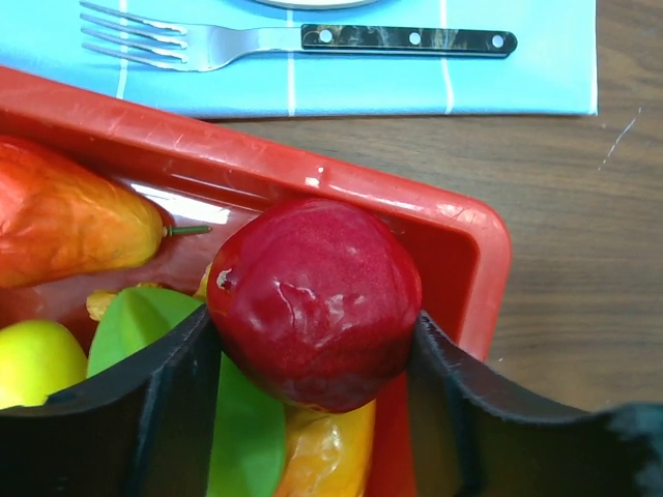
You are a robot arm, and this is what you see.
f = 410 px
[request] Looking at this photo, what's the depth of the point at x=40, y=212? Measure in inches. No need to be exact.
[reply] 6 inches
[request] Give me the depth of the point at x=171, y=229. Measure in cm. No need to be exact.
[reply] 20 centimetres
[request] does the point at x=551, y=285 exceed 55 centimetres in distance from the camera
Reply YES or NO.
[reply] NO
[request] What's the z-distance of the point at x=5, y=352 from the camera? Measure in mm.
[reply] 157 millimetres
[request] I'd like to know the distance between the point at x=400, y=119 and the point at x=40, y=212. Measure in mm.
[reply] 170 millimetres
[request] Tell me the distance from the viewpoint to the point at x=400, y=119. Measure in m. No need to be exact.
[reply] 0.22 metres
